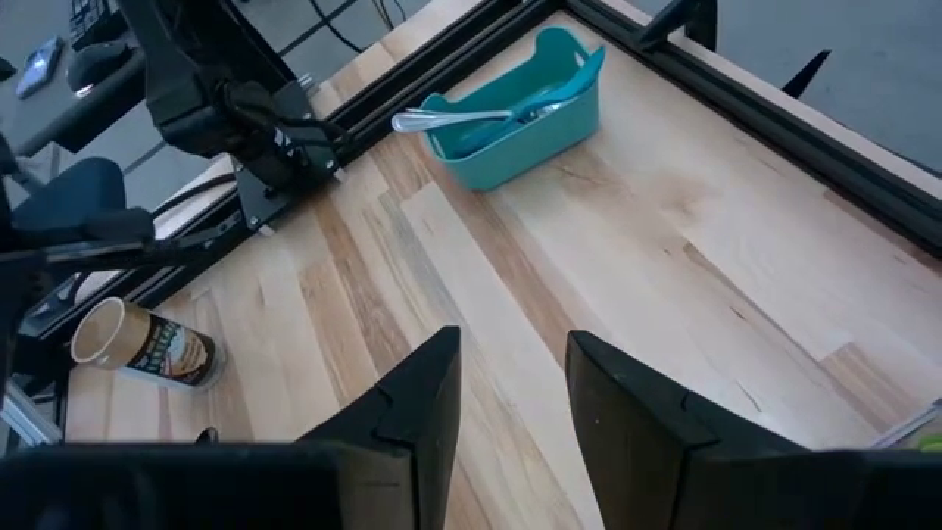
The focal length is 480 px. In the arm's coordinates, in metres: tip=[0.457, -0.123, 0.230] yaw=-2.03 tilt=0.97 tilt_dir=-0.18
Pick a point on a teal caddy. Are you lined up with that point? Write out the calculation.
Teal caddy: pixel (507, 109)
Spot straight below the gripper: (634, 484)
Gap right in the picture ≈ -0.060 m
Gap up in the picture ≈ 0.345 m
Picture right, in the arm's axes = (cos(yaw), sin(yaw)) = (cos(-2.03), sin(-2.03)) = (-0.443, -0.896)
Picture up, in the arm's axes = (-sin(yaw), cos(yaw)) = (0.896, -0.443)
Move = gap right × picture right + gap up × picture up = -0.060 × (-0.443, -0.896) + 0.345 × (0.896, -0.443) = (0.336, -0.099) m
Target = tip + move = (0.457, -0.123) + (0.336, -0.099) = (0.793, -0.222) m
Length of the move = √(0.336² + (-0.099)²) = 0.350 m
Lined up (within 0.02 m)? 0.350 ≥ 0.02, so no
